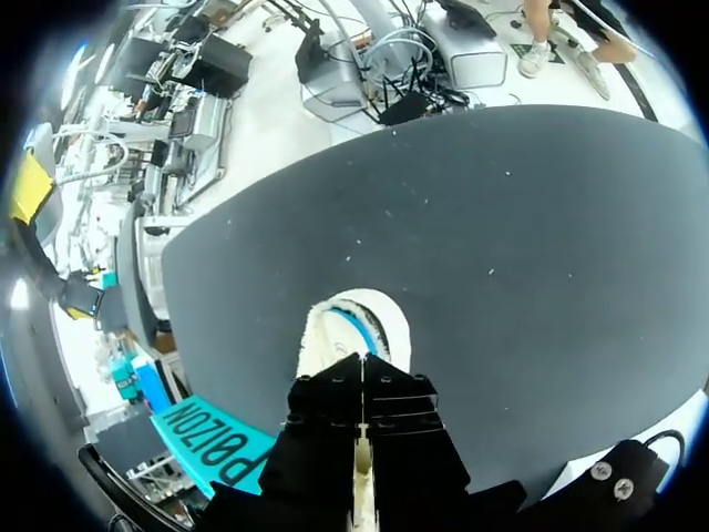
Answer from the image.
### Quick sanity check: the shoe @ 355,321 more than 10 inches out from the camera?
nope

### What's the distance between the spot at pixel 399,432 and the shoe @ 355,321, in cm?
9.2 centimeters

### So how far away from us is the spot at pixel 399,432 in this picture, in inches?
2.6 inches

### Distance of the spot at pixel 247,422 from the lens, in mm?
329 millimeters

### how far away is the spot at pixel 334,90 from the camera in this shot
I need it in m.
0.655 meters

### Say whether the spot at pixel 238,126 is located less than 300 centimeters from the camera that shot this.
yep

